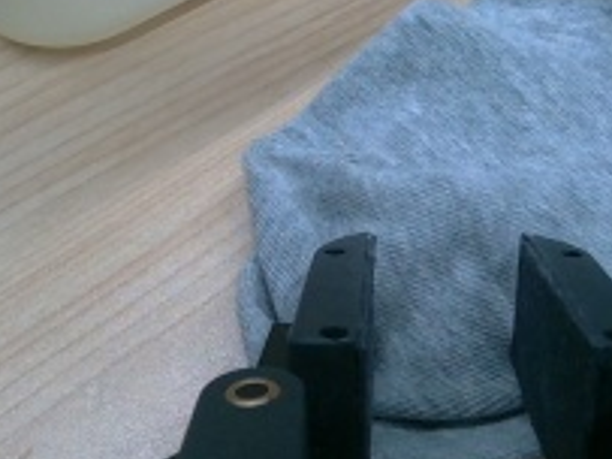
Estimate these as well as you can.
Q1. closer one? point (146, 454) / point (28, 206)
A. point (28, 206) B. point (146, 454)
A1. B

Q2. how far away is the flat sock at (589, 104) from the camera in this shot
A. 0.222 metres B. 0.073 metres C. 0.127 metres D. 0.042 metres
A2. C

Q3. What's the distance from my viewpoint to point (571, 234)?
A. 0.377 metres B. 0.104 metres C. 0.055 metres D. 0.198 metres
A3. B

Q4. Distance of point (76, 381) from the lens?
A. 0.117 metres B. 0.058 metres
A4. A

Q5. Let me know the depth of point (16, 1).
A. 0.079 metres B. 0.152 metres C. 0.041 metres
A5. B

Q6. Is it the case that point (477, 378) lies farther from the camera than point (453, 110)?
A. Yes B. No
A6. B

